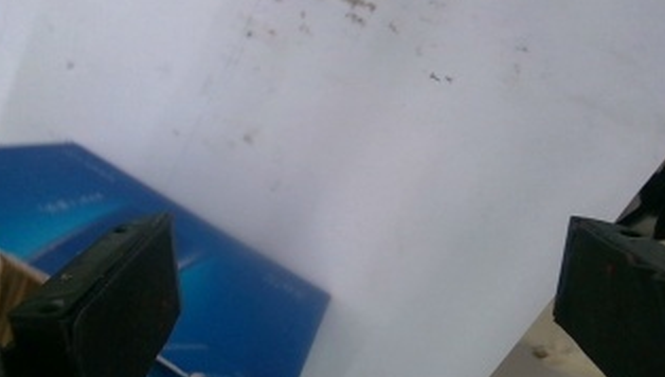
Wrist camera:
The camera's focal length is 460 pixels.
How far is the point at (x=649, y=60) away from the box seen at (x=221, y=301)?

It comes to 334 millimeters.

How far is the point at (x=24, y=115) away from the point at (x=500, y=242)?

It comes to 396 millimeters.

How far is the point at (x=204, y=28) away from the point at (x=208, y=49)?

It comes to 16 millimeters.

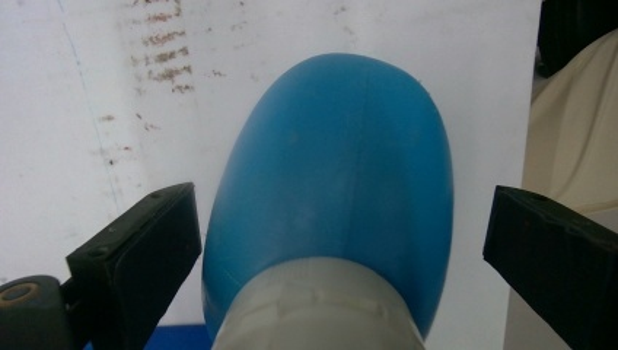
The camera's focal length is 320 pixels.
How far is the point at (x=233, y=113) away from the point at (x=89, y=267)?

It comes to 183 millimeters.

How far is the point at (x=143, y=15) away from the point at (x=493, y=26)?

It comes to 240 millimeters.

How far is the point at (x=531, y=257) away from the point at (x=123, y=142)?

It comes to 253 millimeters.

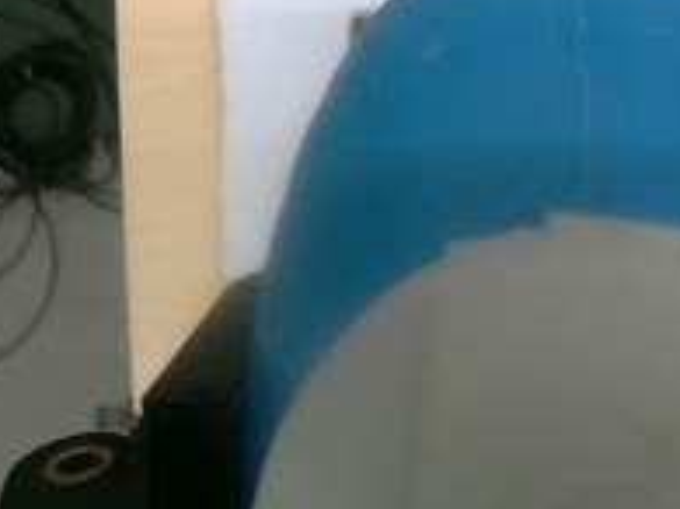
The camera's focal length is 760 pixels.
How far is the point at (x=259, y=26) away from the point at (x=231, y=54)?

It comes to 30 millimeters.

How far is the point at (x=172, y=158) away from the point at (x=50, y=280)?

It comes to 807 millimeters.

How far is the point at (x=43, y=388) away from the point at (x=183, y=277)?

It comes to 835 millimeters.

